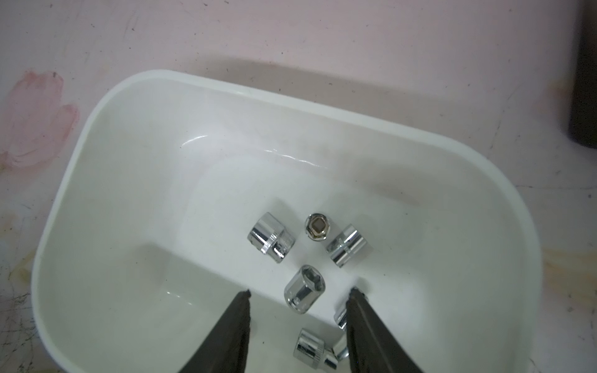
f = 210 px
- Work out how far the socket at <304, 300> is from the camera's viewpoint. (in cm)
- around 15.0 cm
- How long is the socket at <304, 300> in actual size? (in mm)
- around 32 mm
